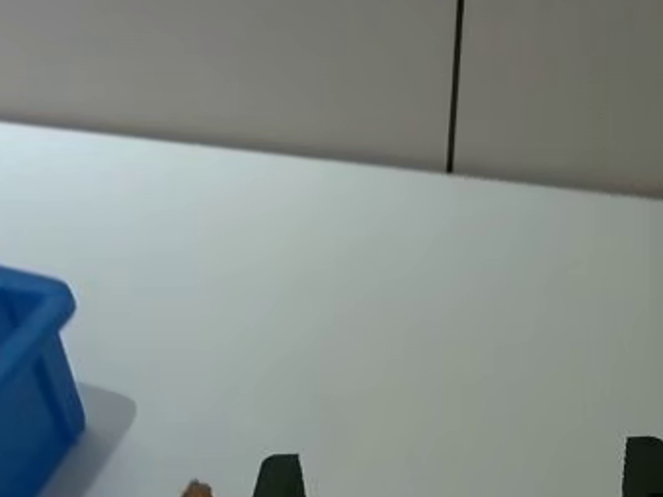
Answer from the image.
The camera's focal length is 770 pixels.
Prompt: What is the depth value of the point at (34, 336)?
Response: 0.291 metres

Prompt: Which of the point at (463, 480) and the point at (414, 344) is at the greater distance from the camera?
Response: the point at (414, 344)

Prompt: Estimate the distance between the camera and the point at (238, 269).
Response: 0.433 metres

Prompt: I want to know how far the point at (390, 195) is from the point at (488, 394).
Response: 0.172 metres

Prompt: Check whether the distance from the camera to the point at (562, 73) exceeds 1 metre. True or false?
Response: false

